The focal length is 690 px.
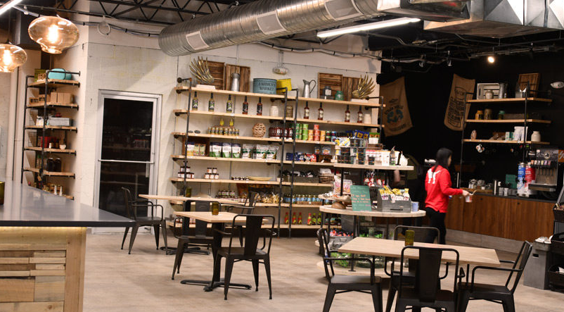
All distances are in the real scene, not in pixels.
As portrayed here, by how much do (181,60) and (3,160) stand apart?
450 cm

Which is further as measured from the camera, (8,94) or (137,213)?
(8,94)

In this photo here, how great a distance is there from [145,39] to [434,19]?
6.29 meters

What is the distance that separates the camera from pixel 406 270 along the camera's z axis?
817cm

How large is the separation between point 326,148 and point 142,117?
339 cm

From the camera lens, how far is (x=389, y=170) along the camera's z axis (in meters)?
8.96

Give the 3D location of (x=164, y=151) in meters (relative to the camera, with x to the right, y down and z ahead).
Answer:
(-1.97, -0.07, 11.66)

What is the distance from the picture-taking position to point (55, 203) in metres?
4.52

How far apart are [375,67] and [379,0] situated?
722 cm

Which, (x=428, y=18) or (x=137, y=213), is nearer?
(x=428, y=18)

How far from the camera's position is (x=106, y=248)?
9.85m

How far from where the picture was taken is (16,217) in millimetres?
3552

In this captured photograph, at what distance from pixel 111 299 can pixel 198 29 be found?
4.84 meters

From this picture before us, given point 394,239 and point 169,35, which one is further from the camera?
point 169,35

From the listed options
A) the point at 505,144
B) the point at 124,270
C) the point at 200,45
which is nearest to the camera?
the point at 124,270

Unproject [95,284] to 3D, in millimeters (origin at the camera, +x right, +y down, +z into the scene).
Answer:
(-1967, 1348, 7267)

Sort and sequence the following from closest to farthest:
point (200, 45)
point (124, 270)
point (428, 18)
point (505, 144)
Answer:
1. point (428, 18)
2. point (124, 270)
3. point (200, 45)
4. point (505, 144)

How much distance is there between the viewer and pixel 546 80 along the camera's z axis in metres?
13.0

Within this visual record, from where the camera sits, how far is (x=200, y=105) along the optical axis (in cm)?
1187

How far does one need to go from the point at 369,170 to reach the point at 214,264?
8.98 ft

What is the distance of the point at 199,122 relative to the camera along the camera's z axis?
1193cm

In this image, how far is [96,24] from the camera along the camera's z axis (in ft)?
36.4

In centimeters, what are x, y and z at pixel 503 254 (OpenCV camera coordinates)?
(362, 160, 1128)
